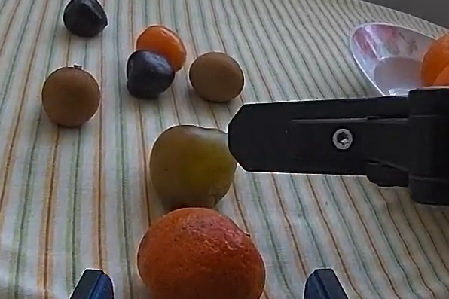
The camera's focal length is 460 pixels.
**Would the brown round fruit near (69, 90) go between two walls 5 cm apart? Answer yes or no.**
Yes

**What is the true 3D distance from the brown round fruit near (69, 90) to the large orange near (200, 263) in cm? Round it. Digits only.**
10

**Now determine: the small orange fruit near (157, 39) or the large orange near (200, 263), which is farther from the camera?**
small orange fruit

